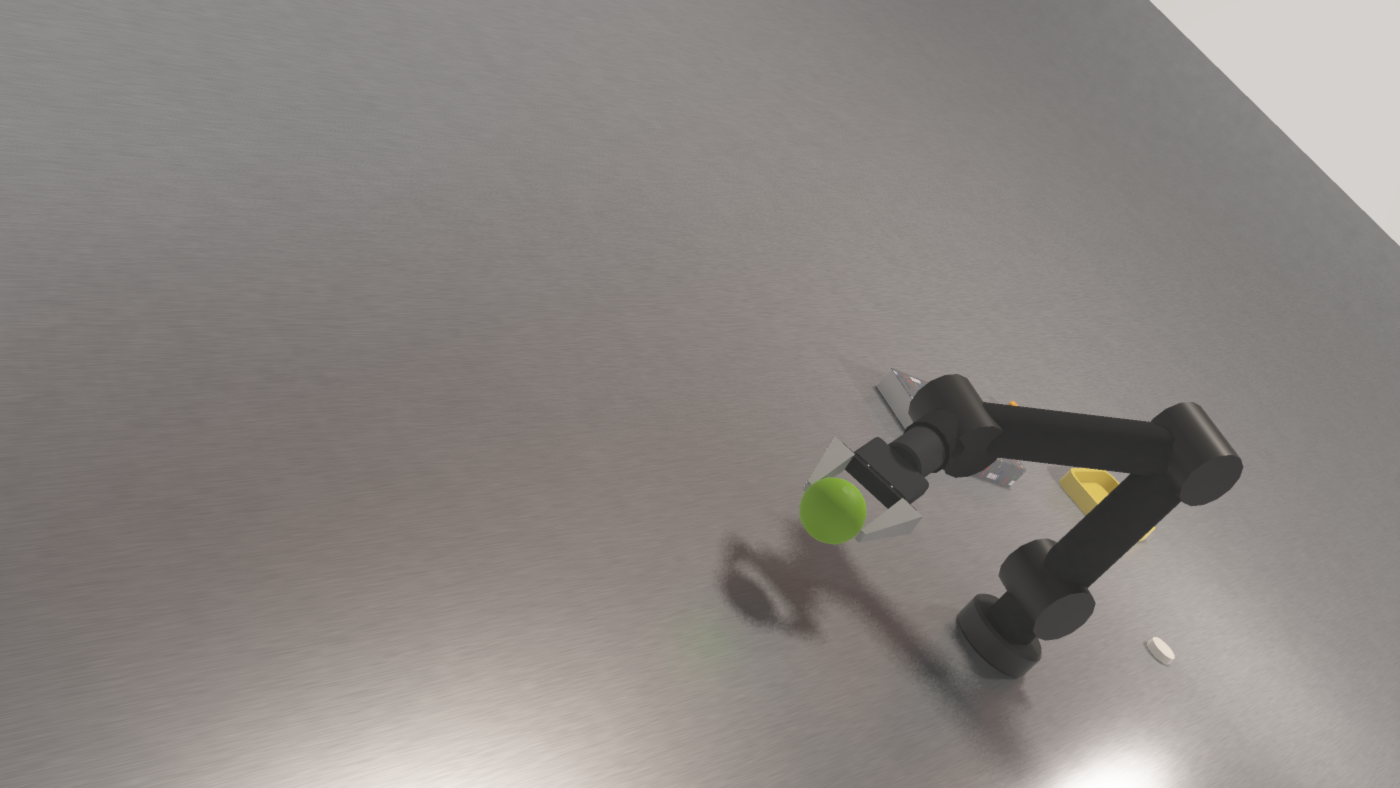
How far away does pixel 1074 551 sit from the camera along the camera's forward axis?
265.8cm

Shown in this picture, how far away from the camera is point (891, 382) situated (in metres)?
3.122

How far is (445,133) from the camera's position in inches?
109.89

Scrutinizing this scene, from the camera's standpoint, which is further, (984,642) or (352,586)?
(984,642)

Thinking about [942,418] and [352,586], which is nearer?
[352,586]

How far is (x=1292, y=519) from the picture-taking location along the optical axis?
404.9 centimetres

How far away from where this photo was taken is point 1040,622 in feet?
8.744

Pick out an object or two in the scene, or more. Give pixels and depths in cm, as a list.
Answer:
- cap [1160, 650]: 307.7 cm

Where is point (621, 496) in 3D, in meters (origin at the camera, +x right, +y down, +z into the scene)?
(-0.079, 0.103, 2.385)

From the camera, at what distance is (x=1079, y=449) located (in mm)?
2605

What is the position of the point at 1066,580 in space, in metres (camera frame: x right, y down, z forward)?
(0.413, 0.210, 2.664)

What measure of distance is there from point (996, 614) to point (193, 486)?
1.123 meters

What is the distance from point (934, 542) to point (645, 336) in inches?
17.46

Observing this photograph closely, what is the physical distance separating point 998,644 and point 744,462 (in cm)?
35.6

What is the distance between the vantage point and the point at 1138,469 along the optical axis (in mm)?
2612

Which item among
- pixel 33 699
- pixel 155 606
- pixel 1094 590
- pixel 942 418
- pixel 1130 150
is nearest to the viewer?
pixel 33 699

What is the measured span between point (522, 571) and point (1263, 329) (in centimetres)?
322.8

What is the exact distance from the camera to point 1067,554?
2663mm
